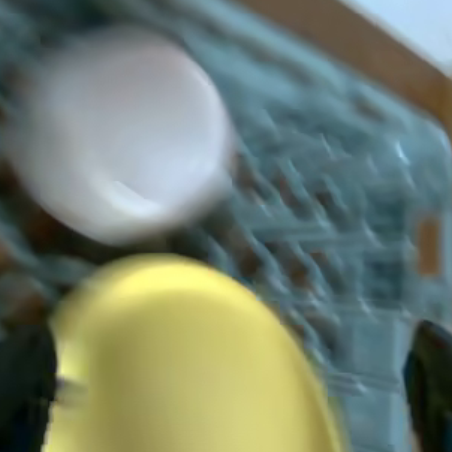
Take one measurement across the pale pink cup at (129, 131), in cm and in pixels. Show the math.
Physical size ≈ 12.6 cm
Edge pixels: (24, 185), (215, 89)
Size in pixels = √((215 − 24)² + (185 − 89)²) = 214 px
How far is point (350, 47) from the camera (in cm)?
52.5
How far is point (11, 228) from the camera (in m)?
0.28
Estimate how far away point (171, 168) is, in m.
0.25
